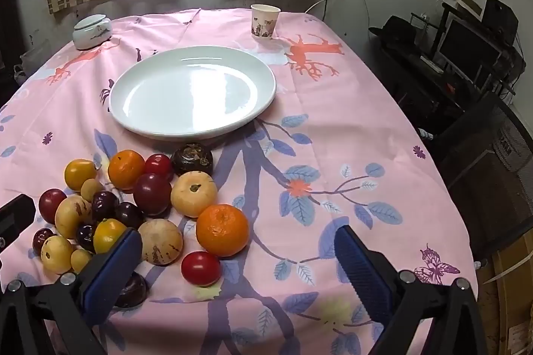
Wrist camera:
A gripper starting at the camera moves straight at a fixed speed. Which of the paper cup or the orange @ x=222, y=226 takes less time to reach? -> the orange
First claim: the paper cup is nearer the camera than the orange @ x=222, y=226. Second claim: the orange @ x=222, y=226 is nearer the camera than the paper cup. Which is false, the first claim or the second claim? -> the first claim
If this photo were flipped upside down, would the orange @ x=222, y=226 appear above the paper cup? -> yes
